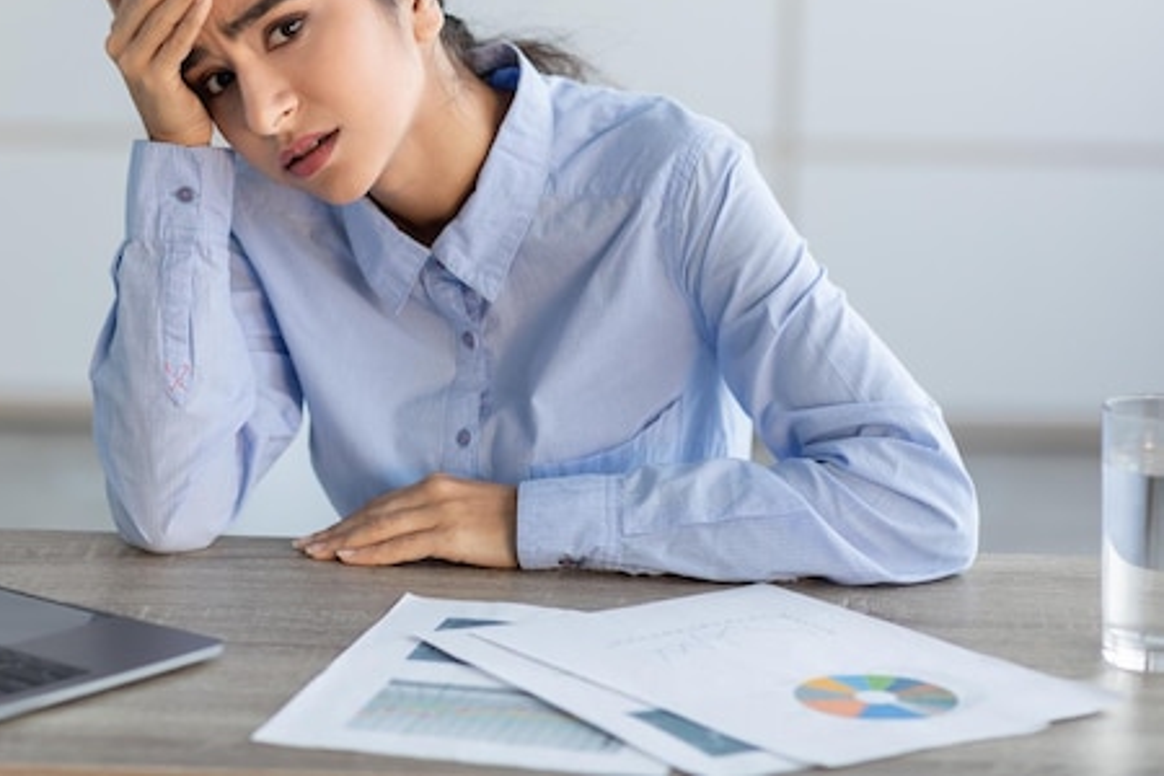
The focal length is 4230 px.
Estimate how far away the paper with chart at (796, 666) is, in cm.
242.0
